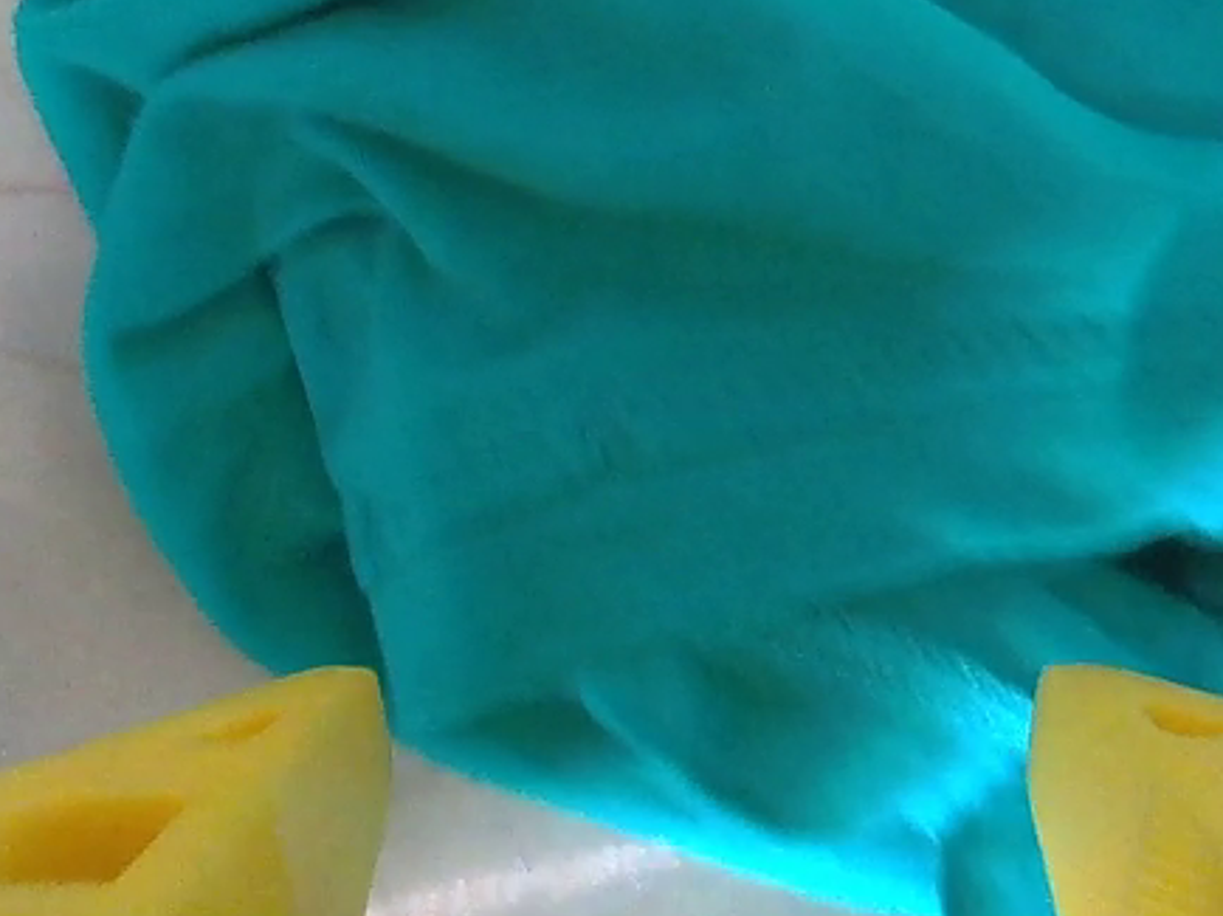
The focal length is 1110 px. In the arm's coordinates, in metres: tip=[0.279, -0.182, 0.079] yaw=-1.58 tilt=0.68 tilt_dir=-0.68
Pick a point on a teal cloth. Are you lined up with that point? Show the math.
Teal cloth: pixel (863, 176)
Where the gripper would land if lowered straight down: (643, 687)
Gap right in the picture ≈ 0.016 m
Gap up in the picture ≈ 0.047 m
Picture right, in the arm's axes = (cos(yaw), sin(yaw)) = (cos(-1.58), sin(-1.58)) = (-0.009, -1.000)
Picture up, in the arm's axes = (-sin(yaw), cos(yaw)) = (1.000, -0.009)
Move = gap right * picture right + gap up * picture up = 0.016 * (-0.009, -1.000) + 0.047 * (1.000, -0.009) = (0.047, -0.016) m
Goal = tip + move = (0.279, -0.182) + (0.047, -0.016) = (0.326, -0.198) m
Distance to move = sqrt(0.047^2 + (-0.016)^2) = 0.050 m
Lined up (within 0.02 m)? 0.050 >= 0.02, so no
